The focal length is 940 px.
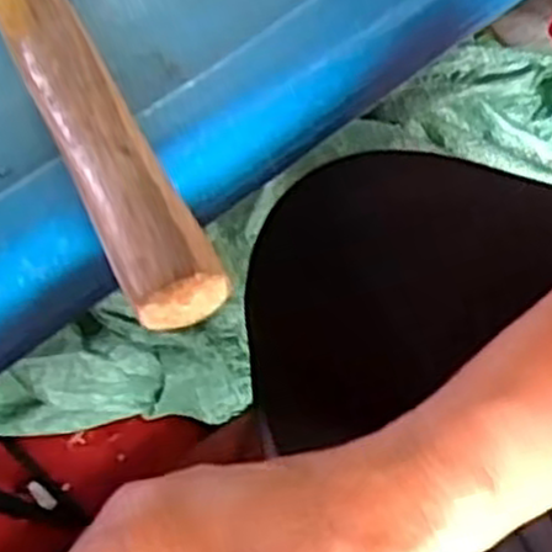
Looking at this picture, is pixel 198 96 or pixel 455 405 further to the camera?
pixel 198 96

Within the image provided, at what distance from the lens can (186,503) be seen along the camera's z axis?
21.8cm

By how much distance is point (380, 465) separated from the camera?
0.217 m

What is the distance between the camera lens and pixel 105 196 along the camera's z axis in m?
0.267

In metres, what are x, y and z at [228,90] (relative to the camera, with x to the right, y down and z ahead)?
(-0.015, -0.061, 0.323)

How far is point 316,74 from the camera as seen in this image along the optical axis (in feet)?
1.087

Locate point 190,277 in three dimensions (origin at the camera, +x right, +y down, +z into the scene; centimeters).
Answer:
(-2.2, 0.1, 24.7)

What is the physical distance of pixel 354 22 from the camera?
340 mm

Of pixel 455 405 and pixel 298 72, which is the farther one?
pixel 298 72

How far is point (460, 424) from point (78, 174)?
131mm

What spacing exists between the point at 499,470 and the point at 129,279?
0.106m

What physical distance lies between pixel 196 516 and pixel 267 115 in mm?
152

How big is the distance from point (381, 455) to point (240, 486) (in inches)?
1.33

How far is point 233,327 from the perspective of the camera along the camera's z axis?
784 mm

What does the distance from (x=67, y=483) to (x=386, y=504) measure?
63.7cm

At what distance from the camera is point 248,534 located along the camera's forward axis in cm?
20.7

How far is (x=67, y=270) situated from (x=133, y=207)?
40 millimetres

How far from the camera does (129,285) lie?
0.249 meters

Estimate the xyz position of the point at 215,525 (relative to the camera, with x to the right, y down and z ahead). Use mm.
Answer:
(-14, 56, 211)

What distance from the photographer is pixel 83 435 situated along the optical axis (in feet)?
2.721
